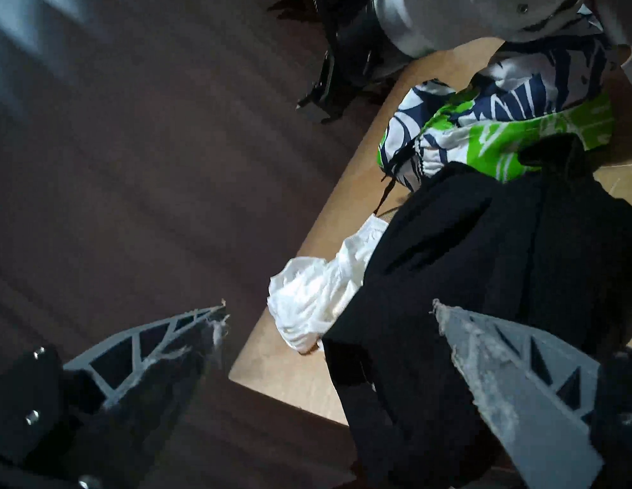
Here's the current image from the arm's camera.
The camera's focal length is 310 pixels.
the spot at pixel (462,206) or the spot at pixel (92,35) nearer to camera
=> the spot at pixel (462,206)
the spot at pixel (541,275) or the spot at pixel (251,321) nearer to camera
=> the spot at pixel (541,275)
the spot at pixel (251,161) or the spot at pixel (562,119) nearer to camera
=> the spot at pixel (562,119)
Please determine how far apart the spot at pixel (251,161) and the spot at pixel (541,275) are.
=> about 1257 mm
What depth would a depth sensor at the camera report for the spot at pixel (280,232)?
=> about 1274 mm
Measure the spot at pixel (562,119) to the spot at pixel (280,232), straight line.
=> about 1143 mm
